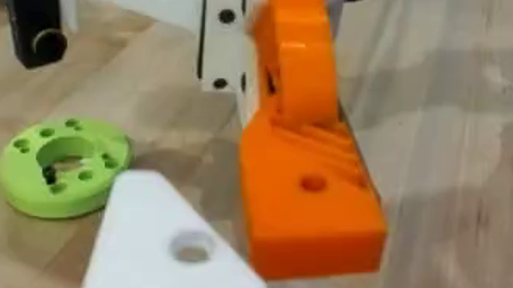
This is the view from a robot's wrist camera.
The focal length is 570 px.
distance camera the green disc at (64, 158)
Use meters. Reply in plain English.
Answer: Relative to the camera, the green disc at (64, 158) sits at a depth of 0.411 m.
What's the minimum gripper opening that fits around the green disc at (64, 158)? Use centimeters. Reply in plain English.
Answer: The real width of the green disc at (64, 158) is roughly 8.3 cm.
